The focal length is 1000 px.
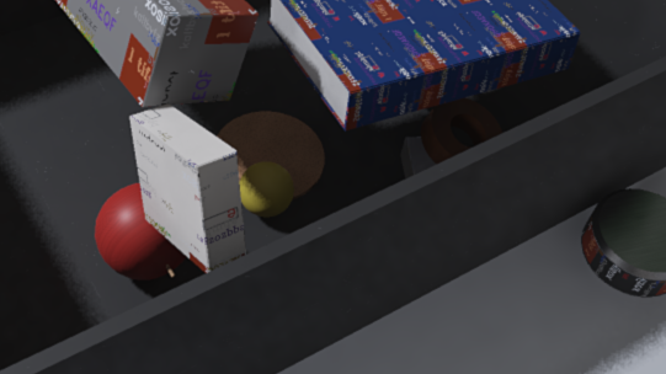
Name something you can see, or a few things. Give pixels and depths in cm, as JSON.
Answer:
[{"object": "can", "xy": [639, 242], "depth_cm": 77.0}, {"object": "box", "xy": [190, 186], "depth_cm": 60.0}, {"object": "book", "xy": [419, 31], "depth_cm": 70.8}]

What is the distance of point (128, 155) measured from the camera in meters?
0.800

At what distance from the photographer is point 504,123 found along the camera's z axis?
2.848ft

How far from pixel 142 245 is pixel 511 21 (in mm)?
309

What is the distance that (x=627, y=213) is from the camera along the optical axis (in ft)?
2.578

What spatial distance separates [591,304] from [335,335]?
0.679ft

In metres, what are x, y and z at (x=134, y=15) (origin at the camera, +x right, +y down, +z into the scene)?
(-0.128, -0.111, 0.640)

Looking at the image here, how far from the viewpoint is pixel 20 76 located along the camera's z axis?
834mm

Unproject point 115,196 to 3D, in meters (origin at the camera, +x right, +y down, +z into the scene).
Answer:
(-0.154, 0.007, 0.701)

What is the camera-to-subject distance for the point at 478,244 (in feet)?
2.433

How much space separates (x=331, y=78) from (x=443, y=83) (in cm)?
7.8

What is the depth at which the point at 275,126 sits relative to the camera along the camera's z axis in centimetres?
83.1

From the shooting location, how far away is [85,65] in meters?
0.850

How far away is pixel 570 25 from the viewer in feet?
2.394
